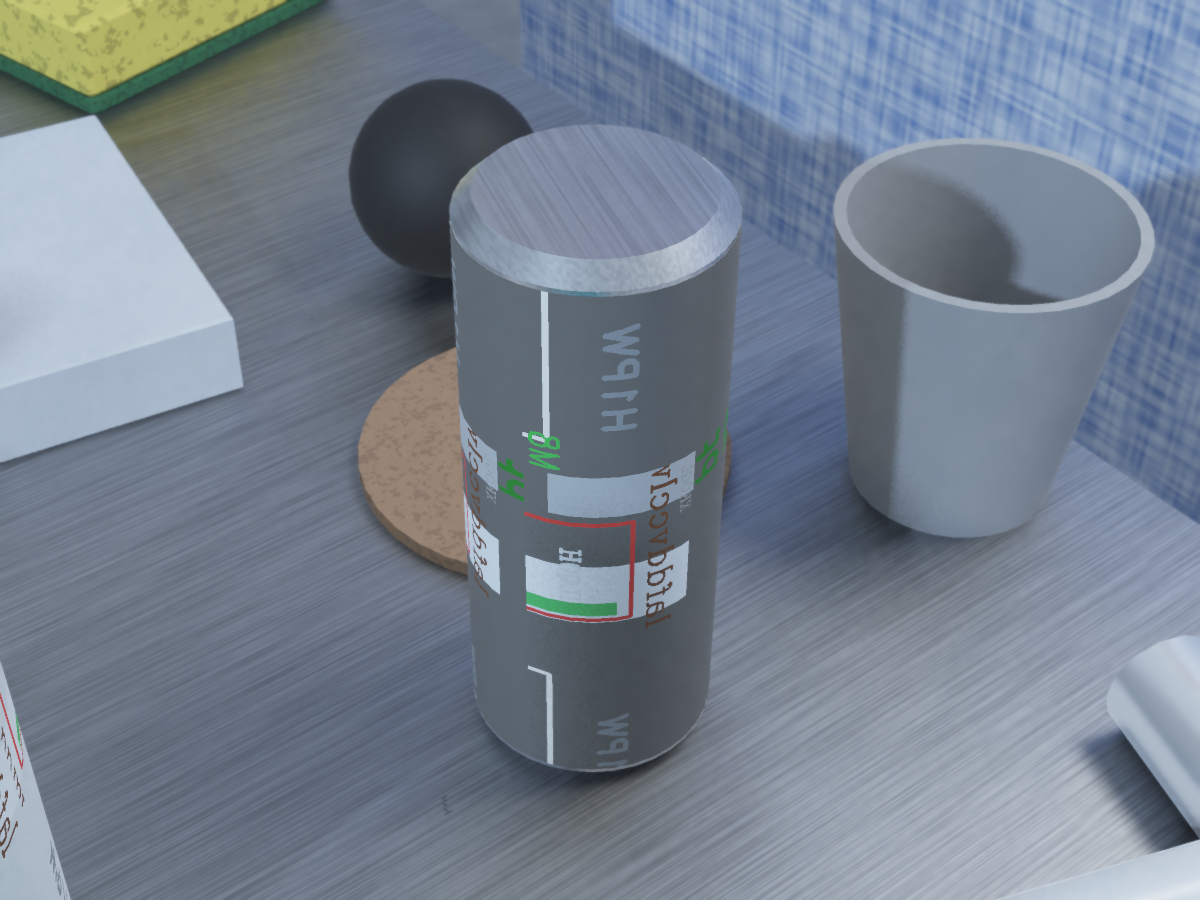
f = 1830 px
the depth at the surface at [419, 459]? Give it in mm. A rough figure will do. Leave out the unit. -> 471
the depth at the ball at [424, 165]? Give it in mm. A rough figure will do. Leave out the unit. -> 500
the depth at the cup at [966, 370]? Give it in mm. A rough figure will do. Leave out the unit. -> 413
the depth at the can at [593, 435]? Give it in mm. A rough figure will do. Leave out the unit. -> 332
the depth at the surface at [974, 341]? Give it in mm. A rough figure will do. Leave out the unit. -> 406
